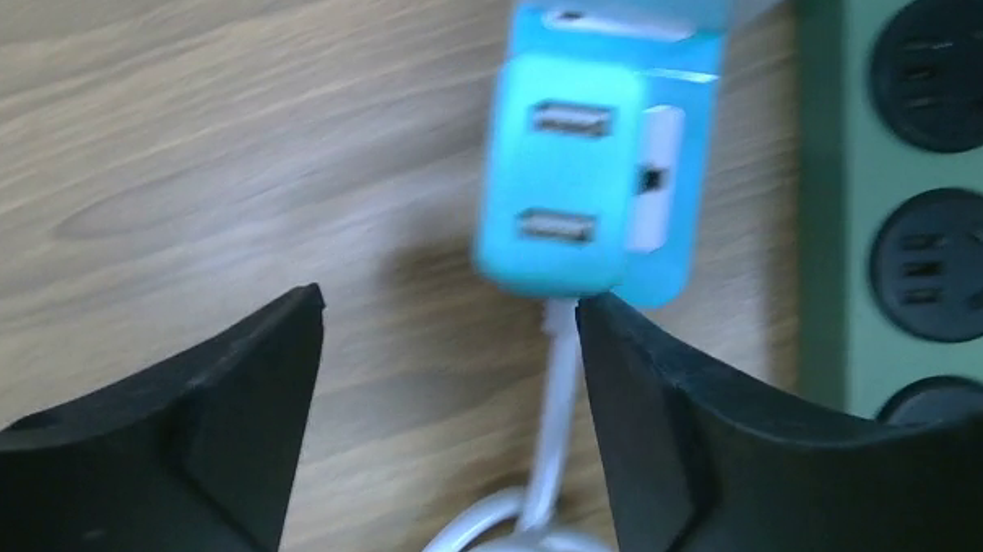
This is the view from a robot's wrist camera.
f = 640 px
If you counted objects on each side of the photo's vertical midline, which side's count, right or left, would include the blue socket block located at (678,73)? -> right
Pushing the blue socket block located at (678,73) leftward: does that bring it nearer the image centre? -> yes
